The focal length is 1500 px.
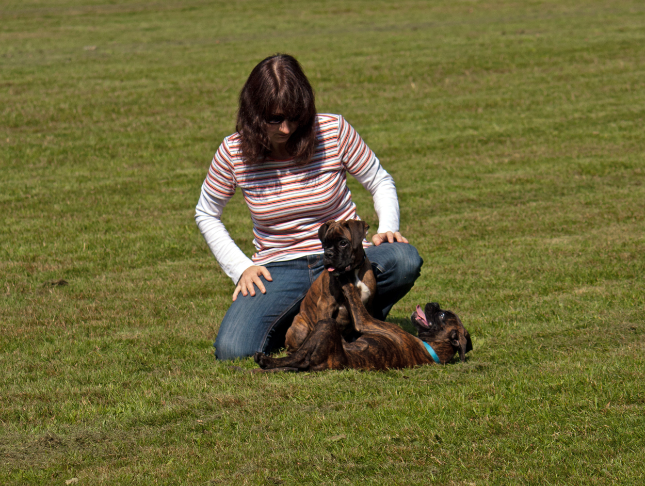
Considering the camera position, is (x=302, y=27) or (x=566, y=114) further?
(x=302, y=27)

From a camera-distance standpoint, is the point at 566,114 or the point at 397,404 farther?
the point at 566,114

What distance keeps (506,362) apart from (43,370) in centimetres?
341

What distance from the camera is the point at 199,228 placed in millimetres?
12062

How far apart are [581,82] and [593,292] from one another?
22.5 metres

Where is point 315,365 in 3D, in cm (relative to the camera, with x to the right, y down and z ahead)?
(-5, 82, 1006)

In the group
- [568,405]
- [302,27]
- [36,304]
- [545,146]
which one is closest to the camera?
[568,405]

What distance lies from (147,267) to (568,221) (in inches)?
217

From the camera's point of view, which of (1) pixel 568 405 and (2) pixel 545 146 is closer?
(1) pixel 568 405

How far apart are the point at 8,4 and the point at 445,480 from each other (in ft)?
204

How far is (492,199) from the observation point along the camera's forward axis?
70.8ft

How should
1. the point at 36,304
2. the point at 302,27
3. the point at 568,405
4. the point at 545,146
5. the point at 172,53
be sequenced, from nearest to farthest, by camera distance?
the point at 568,405 < the point at 36,304 < the point at 545,146 < the point at 172,53 < the point at 302,27

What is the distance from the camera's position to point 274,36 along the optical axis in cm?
4853

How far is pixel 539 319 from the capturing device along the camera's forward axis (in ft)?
41.8

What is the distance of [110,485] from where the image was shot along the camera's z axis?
24.7 feet

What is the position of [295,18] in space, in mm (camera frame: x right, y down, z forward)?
(-1010, -8538, 56937)

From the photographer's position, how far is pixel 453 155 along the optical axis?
86.9 ft

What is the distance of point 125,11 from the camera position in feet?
203

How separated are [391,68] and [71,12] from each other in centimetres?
2657

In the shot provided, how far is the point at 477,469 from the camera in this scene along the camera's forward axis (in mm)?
7543

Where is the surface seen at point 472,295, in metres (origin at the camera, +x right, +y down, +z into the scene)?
(1.42, 0.50, 14.23)

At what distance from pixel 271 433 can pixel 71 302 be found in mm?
6526

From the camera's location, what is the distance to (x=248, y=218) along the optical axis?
66.7 ft
